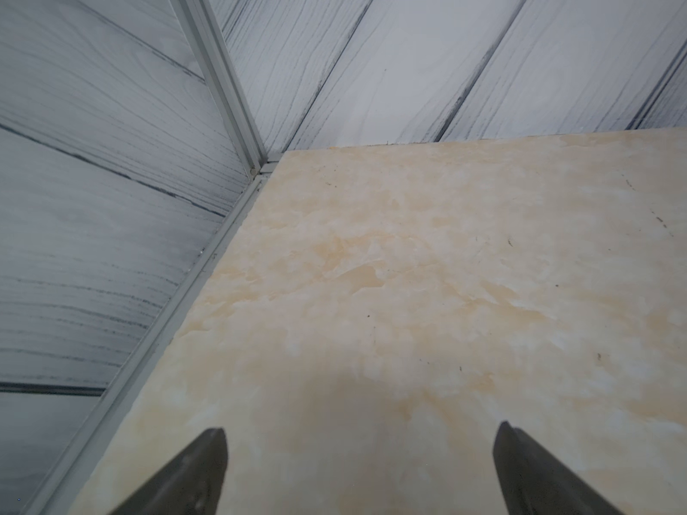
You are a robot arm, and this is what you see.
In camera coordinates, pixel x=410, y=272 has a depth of 24.0 cm.
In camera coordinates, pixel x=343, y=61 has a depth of 38.0 cm.
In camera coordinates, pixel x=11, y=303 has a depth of 20.5 cm.
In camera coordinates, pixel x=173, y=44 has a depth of 32.9 cm.
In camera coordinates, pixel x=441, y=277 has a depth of 23.0 cm.
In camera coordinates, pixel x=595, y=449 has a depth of 14.2 cm.
